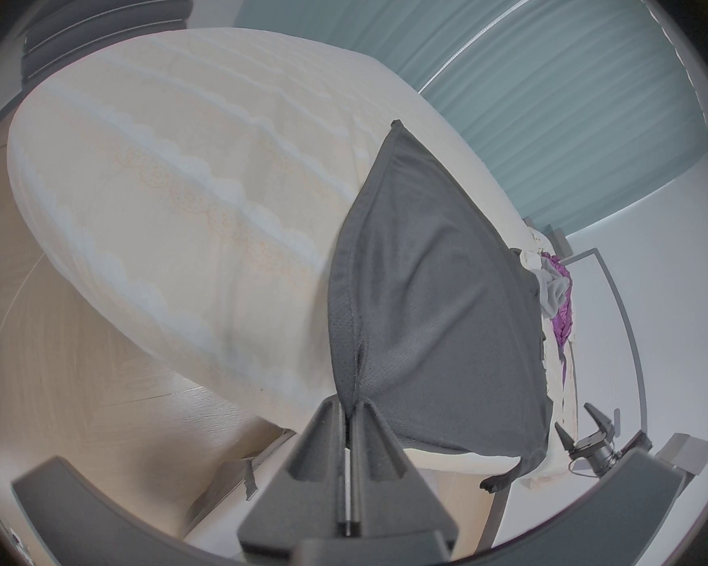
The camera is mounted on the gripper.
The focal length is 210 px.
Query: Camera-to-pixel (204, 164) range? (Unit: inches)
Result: around 4.1 inches
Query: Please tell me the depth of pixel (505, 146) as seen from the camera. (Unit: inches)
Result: around 45.0 inches
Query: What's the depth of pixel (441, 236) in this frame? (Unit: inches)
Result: around 9.3 inches
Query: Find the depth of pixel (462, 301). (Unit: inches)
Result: around 8.4 inches
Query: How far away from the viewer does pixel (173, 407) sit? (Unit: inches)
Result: around 12.3 inches
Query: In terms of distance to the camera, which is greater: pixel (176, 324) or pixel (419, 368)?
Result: pixel (419, 368)
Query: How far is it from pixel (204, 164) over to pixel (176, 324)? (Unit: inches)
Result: around 3.9 inches
